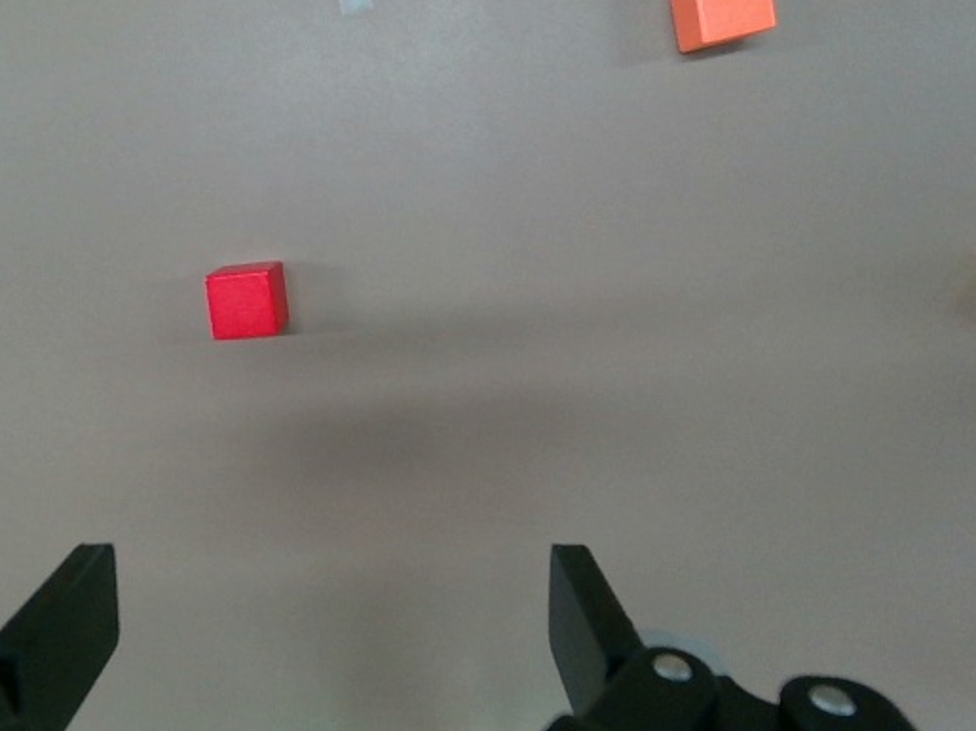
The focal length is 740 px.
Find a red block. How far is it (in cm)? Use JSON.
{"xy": [245, 300], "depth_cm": 52.6}
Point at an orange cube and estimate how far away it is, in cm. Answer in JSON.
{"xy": [722, 4], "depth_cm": 49.1}
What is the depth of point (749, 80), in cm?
53.8
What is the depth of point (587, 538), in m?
0.598
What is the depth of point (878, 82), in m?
0.534
